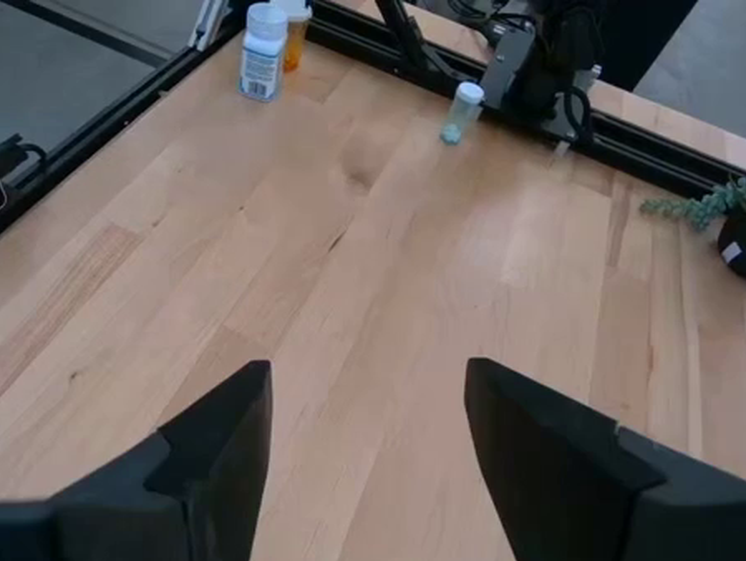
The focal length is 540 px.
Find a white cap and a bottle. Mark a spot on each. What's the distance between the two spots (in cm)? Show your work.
White cap: at (259, 25), depth ≈ 51.8 cm
Bottle: at (466, 107), depth ≈ 55.8 cm
Difference across the image ≈ 22.0 cm
Depth difference = 55.8 − 51.8 = 4.0 cm
Straight-line distance = √(difference across the image² + depth difference²) = √(22.0² + 4.0²) = 22.4 cm
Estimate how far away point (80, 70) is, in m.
1.877
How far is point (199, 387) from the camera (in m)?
0.371
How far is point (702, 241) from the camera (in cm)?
57.5
